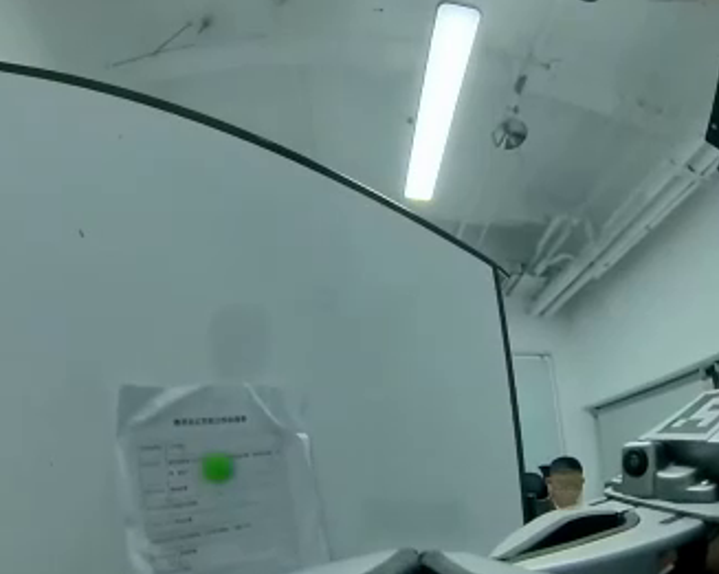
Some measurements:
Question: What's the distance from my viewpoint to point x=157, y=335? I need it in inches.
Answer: Approx. 13.4in.

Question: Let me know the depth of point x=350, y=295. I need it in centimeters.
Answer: Approx. 50.9cm.

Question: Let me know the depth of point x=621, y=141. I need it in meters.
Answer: Approx. 2.234m.

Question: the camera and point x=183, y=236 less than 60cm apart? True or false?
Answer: True.

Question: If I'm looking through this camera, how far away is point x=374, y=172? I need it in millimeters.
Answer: Approx. 2987mm.

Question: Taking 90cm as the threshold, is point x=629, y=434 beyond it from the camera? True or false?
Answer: True.

